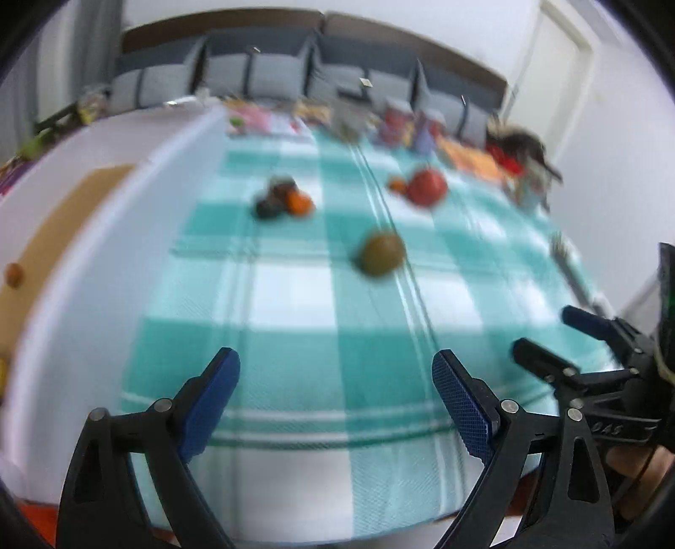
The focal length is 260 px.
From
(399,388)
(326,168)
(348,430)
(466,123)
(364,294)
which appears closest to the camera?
(348,430)

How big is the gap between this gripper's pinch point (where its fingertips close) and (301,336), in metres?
0.083

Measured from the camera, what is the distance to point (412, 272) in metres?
0.286

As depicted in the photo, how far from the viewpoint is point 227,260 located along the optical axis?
24.6cm

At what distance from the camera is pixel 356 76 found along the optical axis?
1.017m

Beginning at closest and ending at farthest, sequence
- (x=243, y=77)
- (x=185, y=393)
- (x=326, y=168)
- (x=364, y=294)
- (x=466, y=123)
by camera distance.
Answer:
(x=185, y=393) → (x=364, y=294) → (x=326, y=168) → (x=243, y=77) → (x=466, y=123)

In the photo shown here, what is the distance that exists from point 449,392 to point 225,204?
0.318 meters

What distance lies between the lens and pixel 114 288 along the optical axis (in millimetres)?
136

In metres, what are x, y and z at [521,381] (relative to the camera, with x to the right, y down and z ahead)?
(0.203, 0.109, 0.212)

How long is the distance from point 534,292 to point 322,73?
1.318m

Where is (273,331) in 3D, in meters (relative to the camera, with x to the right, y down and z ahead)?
(-0.050, 0.042, 0.207)

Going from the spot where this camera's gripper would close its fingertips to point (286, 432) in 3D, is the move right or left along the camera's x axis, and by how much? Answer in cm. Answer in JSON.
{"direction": "left", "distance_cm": 3.3}

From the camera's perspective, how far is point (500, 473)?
0.041m

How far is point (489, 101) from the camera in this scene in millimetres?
1143

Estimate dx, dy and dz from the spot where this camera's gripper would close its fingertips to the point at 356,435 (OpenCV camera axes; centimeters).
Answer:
(1.6, 7.7, 3.2)

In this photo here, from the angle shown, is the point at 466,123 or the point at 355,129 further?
the point at 466,123

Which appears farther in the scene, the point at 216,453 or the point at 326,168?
the point at 326,168

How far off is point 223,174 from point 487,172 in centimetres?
65.9

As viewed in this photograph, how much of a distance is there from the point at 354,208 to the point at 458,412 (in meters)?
0.304

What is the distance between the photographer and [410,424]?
0.173 metres

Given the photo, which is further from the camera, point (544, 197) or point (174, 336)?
point (544, 197)

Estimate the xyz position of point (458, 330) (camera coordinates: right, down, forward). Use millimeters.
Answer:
(128, 52, 243)

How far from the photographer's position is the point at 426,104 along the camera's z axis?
3.792ft

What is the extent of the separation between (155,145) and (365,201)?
373 millimetres

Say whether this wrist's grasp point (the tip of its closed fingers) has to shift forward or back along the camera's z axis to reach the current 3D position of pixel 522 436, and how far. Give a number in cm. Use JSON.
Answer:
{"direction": "back", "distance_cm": 8.0}

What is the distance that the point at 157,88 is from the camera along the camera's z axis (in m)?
0.829

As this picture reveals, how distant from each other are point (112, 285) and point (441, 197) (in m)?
0.418
